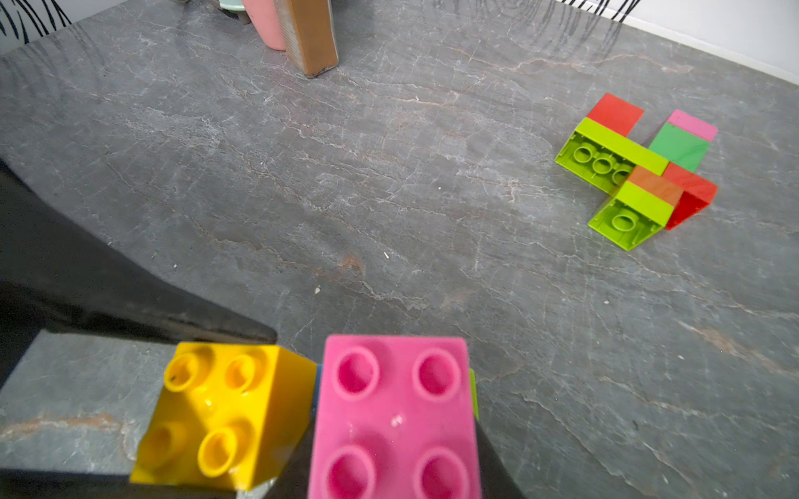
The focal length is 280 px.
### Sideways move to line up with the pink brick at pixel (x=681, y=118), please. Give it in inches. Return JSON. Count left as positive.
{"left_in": -8.9}

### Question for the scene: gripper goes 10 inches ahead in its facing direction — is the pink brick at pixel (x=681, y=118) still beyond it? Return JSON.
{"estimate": false}

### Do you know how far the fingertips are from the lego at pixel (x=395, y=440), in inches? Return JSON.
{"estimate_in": 1.8}

